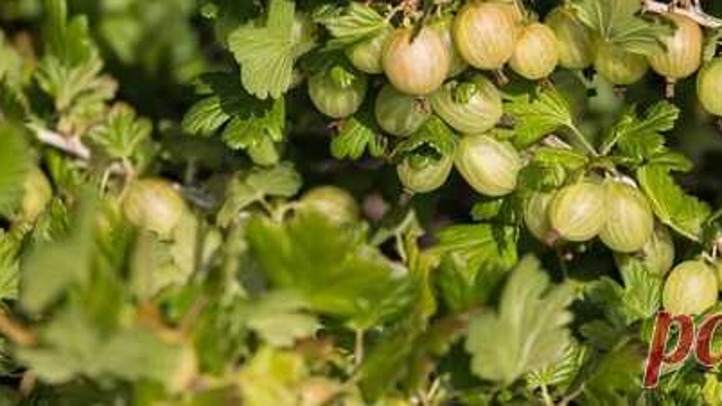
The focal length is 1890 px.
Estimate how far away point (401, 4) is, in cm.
51.9
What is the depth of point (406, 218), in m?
0.596
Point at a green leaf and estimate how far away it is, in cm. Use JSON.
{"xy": [331, 268], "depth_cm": 46.3}
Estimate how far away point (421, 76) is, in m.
0.509
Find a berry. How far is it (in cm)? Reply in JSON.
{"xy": [469, 105], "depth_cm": 53.2}
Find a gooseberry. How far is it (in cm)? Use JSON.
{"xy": [415, 60], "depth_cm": 50.6}
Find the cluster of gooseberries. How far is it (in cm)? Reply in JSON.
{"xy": [530, 54], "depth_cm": 52.2}
